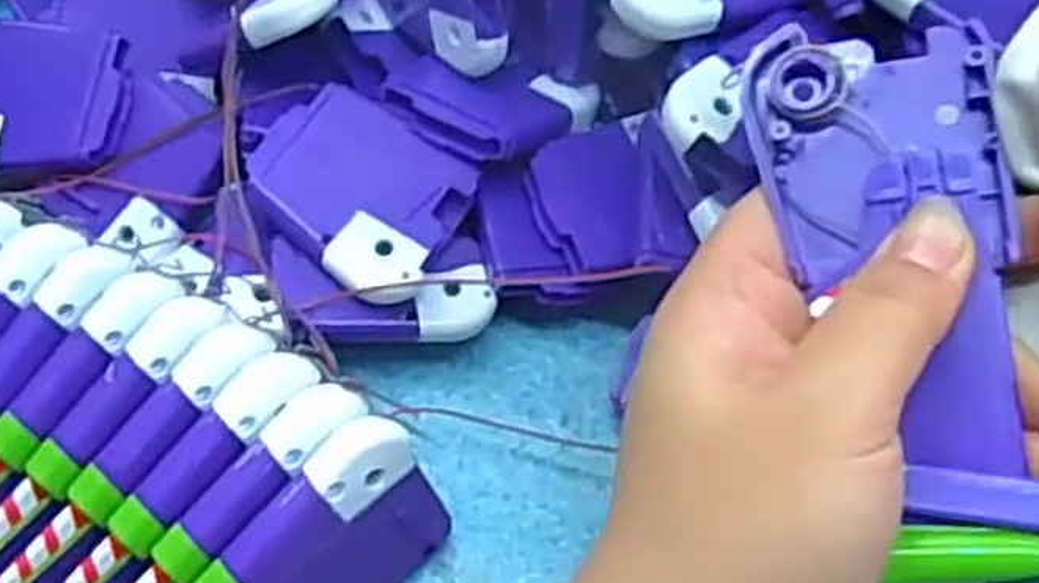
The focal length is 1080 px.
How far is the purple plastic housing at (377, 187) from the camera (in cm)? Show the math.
Edges: (269, 127), (439, 248)
Actual span ≈ 6.2 cm
Apparent span = √((439 − 269)² + (248 − 127)²) = 209 px
Distance = focal length × actual span / apparent span = 1080 × 6.2 / 209 = 32.0 cm
